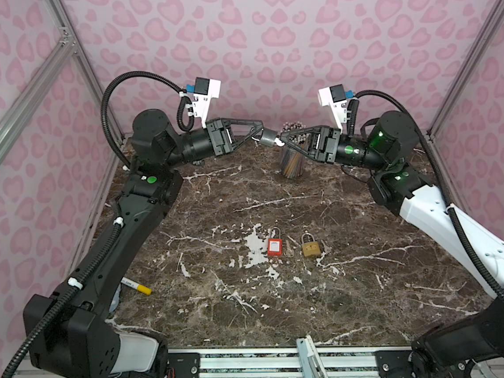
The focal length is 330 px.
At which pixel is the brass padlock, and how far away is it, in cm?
(311, 248), 92.9 cm
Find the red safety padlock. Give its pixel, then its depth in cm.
(275, 247), 92.6 cm
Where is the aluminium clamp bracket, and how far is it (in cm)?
(313, 371), 72.7 cm
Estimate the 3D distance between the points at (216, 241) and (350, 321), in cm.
40.9
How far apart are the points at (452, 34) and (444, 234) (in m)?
0.74
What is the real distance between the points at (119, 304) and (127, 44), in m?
0.73
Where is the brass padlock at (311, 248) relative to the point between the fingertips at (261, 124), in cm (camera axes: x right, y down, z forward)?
14.2, 31.3, 30.4
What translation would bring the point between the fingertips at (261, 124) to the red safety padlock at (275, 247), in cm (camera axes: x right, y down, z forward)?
4.2, 31.0, 30.1
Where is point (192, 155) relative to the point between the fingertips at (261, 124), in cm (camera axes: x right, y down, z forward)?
-12.3, 6.0, -3.4
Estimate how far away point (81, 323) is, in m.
0.39
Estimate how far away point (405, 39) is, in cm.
98.4
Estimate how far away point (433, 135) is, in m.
1.25
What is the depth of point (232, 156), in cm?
116.3
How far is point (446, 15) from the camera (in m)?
0.93
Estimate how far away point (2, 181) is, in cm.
73.1
